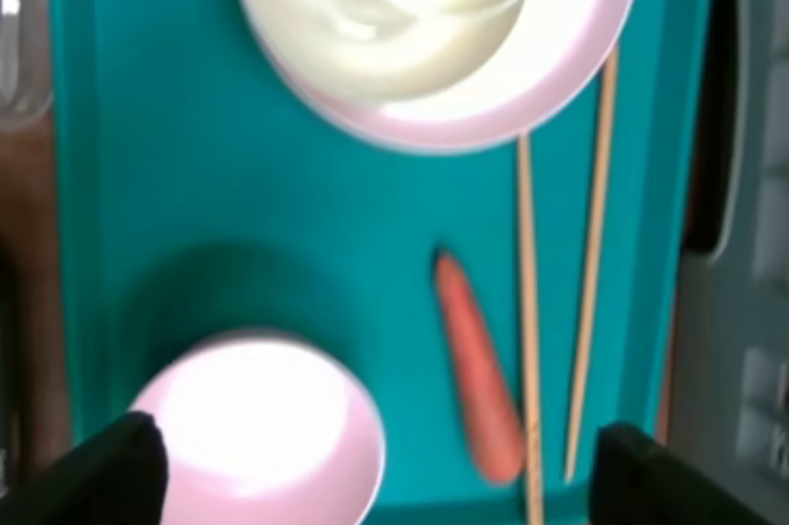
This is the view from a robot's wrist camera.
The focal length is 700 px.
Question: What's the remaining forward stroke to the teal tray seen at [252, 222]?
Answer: 8.9 inches

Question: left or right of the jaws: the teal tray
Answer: left

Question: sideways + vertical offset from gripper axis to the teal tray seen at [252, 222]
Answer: left 2.4 inches / down 3.3 inches

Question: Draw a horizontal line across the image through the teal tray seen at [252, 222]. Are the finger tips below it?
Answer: yes

